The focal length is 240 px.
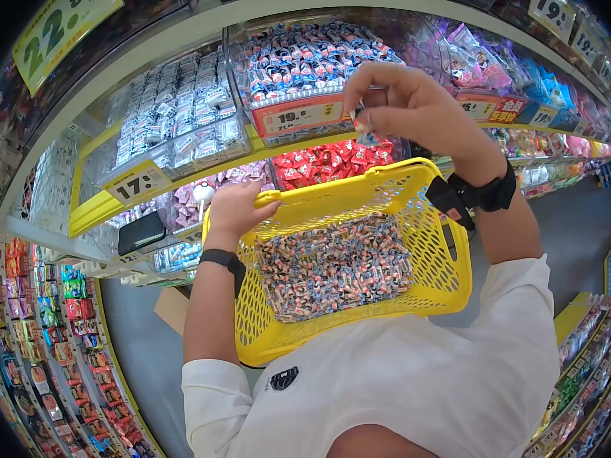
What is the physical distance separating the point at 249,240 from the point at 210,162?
29.0 centimetres

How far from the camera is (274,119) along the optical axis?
0.243 meters

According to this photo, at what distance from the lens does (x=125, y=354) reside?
4.686ft

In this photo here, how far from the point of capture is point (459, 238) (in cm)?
38.3

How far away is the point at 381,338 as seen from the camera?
0.246 m

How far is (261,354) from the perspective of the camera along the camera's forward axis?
13.80 inches

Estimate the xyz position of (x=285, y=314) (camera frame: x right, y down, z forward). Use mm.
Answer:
(-54, 222, 578)

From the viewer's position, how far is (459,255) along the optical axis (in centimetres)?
38.6

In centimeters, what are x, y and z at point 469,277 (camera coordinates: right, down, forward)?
(31.0, 9.1, 35.8)

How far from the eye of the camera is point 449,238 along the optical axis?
16.61 inches

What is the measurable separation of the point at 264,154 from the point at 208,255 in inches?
7.54

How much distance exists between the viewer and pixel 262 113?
0.226 m

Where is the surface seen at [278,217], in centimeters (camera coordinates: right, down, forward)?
(-5.8, -2.5, 50.8)

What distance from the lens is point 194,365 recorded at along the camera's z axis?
0.778 ft
